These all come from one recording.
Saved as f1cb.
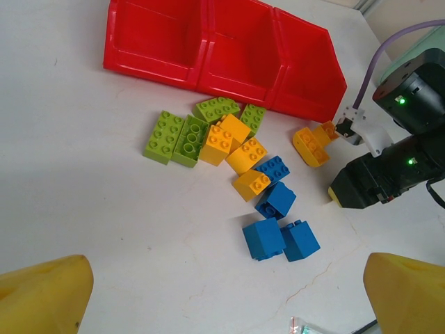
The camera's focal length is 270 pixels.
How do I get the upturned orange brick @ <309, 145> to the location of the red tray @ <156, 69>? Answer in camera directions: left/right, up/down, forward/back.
21.9 centimetres left, 9.2 centimetres up, 7.1 centimetres back.

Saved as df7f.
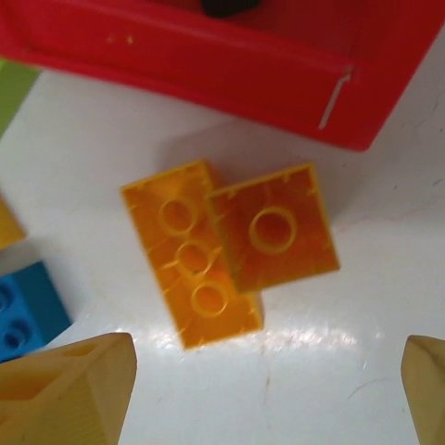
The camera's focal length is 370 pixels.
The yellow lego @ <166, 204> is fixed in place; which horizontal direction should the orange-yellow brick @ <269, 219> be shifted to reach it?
Left.

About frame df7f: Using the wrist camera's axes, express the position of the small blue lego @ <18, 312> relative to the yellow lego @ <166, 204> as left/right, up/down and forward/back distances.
6.3 centimetres left, 4.2 centimetres down, 1.6 centimetres forward.

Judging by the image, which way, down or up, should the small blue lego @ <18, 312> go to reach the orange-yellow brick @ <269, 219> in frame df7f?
Up.

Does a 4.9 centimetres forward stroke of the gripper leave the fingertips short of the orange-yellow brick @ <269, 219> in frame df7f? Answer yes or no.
No.

